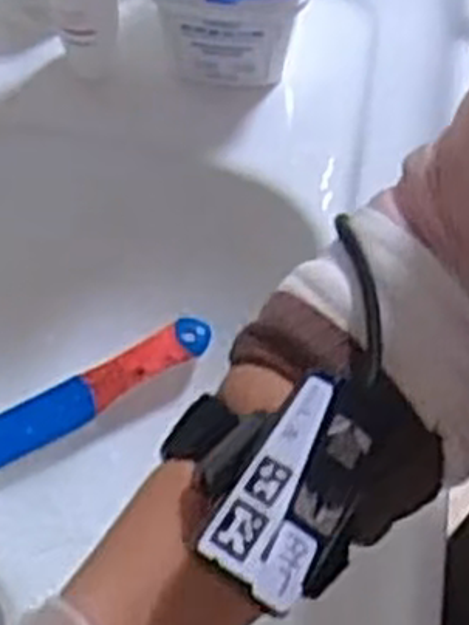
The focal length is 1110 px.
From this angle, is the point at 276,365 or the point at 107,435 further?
the point at 107,435

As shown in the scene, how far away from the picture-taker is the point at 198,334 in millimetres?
685

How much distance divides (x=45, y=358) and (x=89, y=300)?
45 mm

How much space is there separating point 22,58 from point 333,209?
0.705ft

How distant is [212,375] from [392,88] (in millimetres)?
205

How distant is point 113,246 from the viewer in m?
0.70

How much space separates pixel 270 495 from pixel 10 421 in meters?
0.38

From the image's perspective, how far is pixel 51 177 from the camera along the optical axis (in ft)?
2.24

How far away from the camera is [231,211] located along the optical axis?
0.69 metres

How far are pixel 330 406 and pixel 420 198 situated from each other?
0.09 meters

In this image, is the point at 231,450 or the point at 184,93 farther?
the point at 184,93

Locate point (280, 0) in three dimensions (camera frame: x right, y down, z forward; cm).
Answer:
(2.5, -16.8, 58.3)

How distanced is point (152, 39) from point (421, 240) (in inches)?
13.23

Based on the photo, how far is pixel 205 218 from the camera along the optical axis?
0.70m

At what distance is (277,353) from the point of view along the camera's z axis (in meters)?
0.38

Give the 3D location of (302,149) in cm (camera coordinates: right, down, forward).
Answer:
(4.1, -9.7, 65.6)

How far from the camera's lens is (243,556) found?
33.0cm

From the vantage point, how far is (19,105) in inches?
26.20

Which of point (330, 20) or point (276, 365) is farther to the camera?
point (330, 20)

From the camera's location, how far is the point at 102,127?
0.68 m

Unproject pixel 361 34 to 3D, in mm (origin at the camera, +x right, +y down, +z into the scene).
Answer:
(78, -170, 668)
